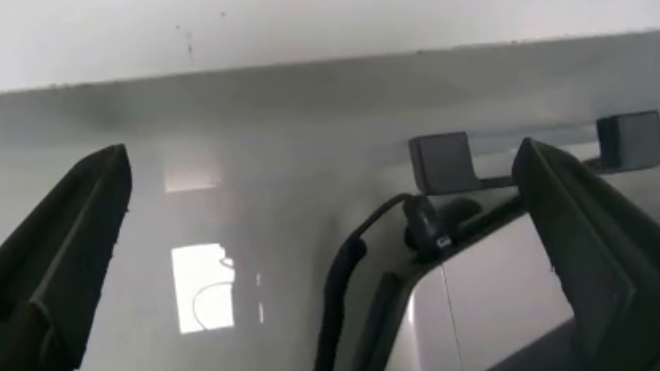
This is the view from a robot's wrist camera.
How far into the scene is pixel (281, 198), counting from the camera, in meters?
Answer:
0.644
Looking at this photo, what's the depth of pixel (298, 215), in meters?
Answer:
0.645
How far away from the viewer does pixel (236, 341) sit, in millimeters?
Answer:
612
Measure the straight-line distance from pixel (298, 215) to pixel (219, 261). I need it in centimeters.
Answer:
11.2
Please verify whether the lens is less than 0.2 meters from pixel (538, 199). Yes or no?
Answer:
yes
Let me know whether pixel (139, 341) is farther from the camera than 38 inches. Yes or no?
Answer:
no
